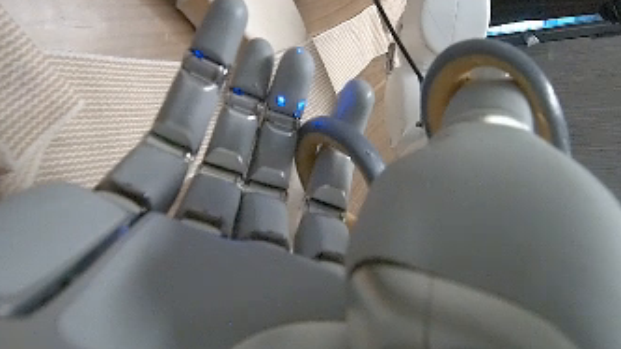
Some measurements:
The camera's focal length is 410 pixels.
Quick one: depth of point (316, 32) (centimeters)?
Roughly 49.5 cm

Find the depth of point (517, 10). Give it in centimeters.
Roughly 179.5 cm

In the actual world, point (517, 10) is how far from point (109, 165) (centimeters)?
Roughly 199.6 cm

Is point (17, 185) or point (282, 25) the nearer one?
Point (17, 185)

i need the depth for point (278, 41)
Give it in centimeters.
Roughly 34.4 cm

From this vantage point, how far off is point (109, 165) (centimeters)?
Roughly 24.9 cm

